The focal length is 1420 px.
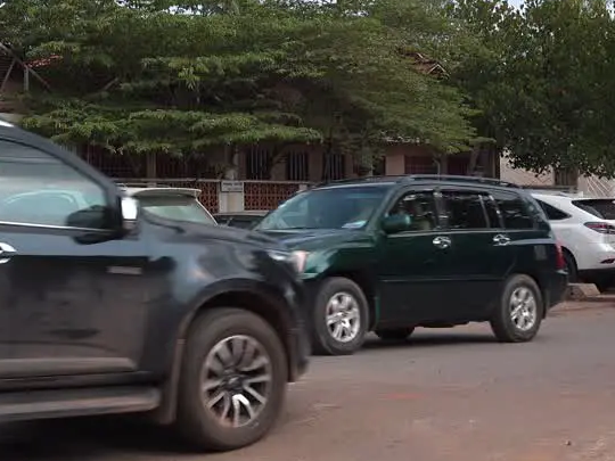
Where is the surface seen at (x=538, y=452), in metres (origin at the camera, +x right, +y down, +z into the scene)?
(1.31, 1.27, 8.37)

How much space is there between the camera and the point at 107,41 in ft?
93.2

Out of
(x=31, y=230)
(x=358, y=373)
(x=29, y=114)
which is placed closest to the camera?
(x=31, y=230)

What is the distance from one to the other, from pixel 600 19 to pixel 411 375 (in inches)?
833

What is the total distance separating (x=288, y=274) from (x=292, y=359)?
0.51m

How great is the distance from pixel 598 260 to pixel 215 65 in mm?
8668

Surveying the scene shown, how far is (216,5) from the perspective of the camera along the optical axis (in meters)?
30.5

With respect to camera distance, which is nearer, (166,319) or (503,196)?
(166,319)

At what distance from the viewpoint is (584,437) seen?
8.86 m

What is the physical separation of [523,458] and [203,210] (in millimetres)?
8779

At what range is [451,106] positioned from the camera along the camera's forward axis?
106 feet

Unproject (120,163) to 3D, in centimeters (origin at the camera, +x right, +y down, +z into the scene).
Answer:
(-414, -148, 3115)

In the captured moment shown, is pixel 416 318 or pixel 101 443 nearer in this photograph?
pixel 101 443

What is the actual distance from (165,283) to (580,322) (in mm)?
11959

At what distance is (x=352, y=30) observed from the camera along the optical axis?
29586 millimetres

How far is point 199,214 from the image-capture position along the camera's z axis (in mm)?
15959

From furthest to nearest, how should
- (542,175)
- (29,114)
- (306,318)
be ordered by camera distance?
(542,175)
(29,114)
(306,318)

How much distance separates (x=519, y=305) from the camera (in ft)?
50.2

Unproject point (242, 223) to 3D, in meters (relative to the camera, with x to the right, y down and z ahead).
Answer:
(-0.93, -0.10, 20.27)

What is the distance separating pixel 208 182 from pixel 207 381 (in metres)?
22.0

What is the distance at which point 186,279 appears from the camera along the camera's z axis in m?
8.02

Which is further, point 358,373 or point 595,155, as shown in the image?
point 595,155

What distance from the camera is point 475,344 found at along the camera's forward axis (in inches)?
597
